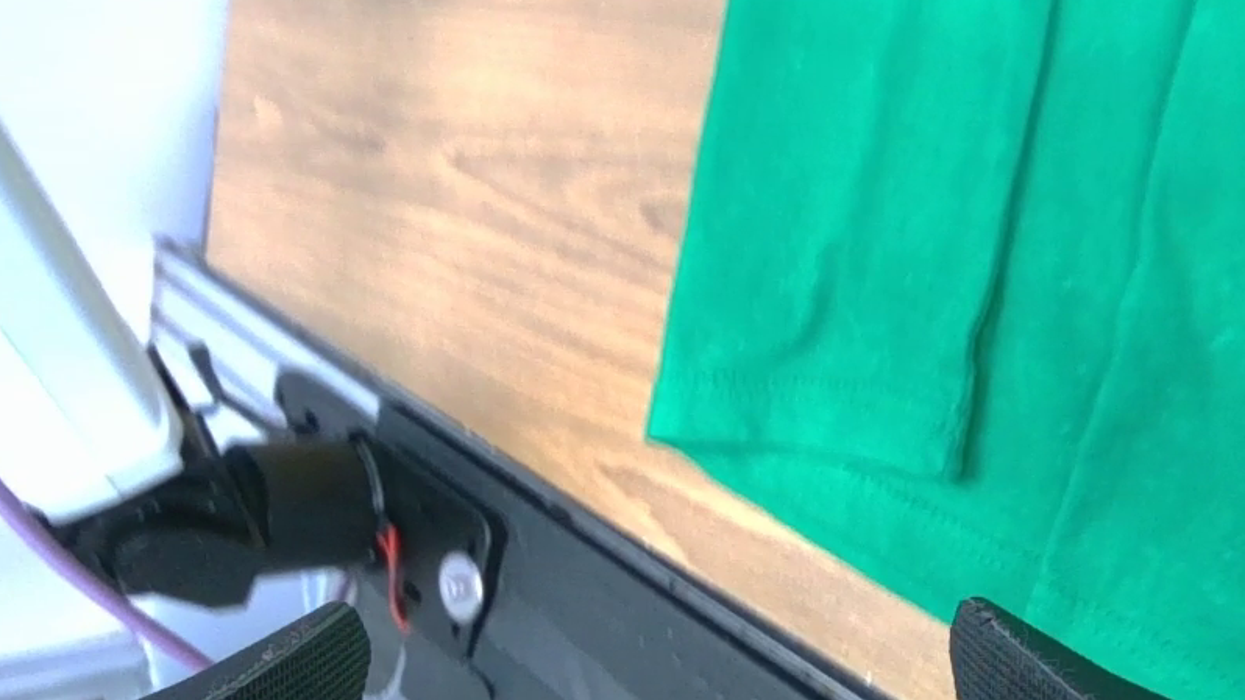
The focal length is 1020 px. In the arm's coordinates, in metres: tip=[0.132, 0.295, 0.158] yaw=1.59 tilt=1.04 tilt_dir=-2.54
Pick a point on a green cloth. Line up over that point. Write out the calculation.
Green cloth: at (1177, 318)
Going straight down, the gripper lands at: (1066, 547)
Gap right in the picture ≈ 0.025 m
Gap up in the picture ≈ 0.055 m
Picture right, in the arm's axes = (cos(yaw), sin(yaw)) = (cos(1.59), sin(1.59)) = (-0.019, 1.000)
Picture up, in the arm's axes = (-sin(yaw), cos(yaw)) = (-1.000, -0.019)
Move = gap right × picture right + gap up × picture up = 0.025 × (-0.019, 1.000) + 0.055 × (-1.000, -0.019) = (-0.055, 0.024) m
Target = tip + move = (0.132, 0.295) + (-0.055, 0.024) = (0.077, 0.319) m
Length of the move = √((-0.055)² + 0.024²) = 0.060 m
Lined up before the move (within 0.02 m)? 0.060 ≥ 0.02, so no
